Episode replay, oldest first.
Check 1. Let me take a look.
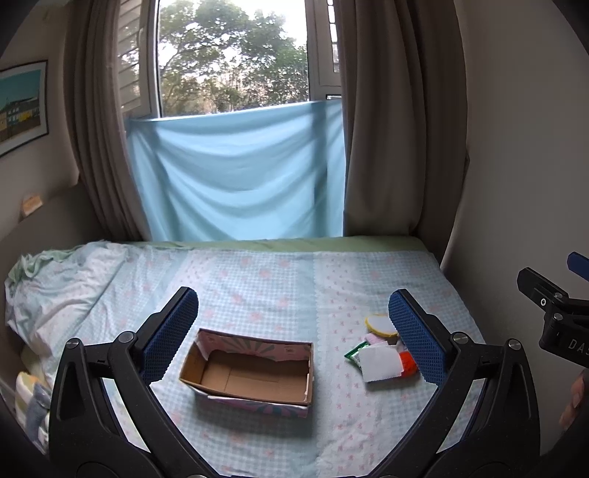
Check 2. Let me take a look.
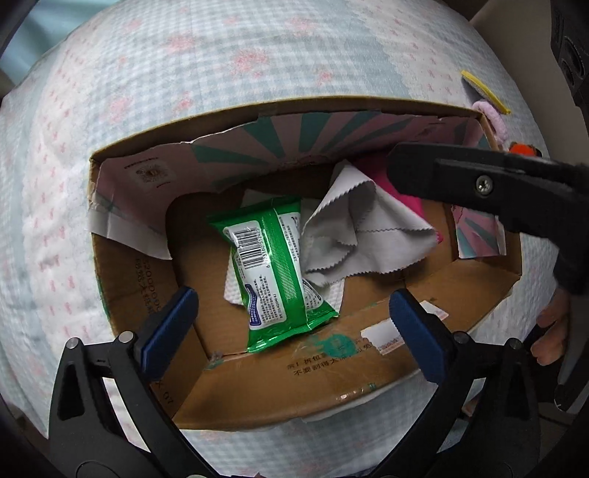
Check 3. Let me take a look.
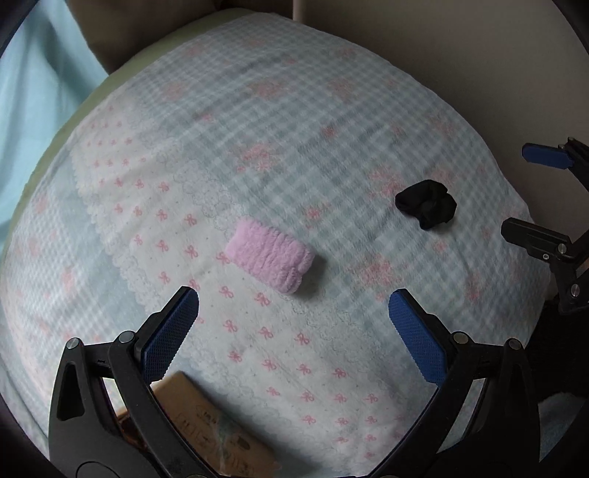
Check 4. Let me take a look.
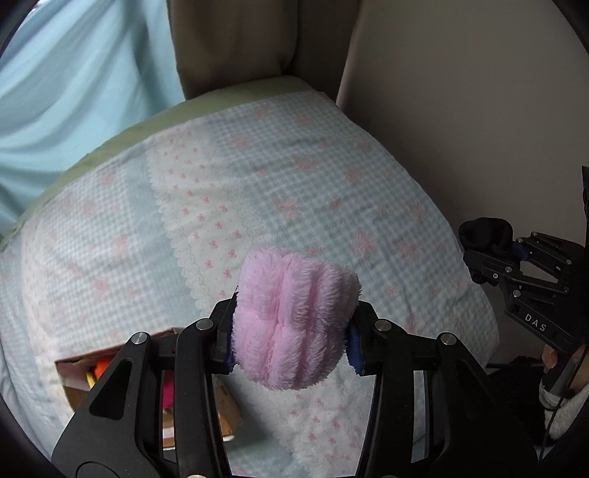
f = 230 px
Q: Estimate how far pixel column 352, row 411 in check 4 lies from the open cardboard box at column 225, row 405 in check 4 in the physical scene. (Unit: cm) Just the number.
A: 21.5
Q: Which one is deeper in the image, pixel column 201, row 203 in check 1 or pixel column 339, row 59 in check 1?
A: pixel column 201, row 203 in check 1
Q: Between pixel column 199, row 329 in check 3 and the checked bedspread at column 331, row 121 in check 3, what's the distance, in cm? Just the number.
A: 30.4
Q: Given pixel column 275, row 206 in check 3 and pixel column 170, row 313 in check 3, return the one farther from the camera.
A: pixel column 275, row 206 in check 3
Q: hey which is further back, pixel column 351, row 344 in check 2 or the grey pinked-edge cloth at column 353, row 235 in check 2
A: grey pinked-edge cloth at column 353, row 235 in check 2
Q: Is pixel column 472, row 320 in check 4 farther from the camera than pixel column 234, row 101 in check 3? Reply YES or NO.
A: YES
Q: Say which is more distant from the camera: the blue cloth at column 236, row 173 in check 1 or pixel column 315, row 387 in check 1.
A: blue cloth at column 236, row 173 in check 1
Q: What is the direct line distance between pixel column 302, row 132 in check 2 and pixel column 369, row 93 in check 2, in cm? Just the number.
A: 15.9
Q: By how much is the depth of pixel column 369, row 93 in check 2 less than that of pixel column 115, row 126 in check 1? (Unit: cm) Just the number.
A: 58.2
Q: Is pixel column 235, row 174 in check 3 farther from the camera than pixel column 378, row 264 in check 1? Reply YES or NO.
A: NO
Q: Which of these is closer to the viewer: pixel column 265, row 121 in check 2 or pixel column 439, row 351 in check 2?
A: pixel column 439, row 351 in check 2
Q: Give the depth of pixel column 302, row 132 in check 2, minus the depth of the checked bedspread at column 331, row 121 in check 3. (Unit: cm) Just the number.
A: -13.6
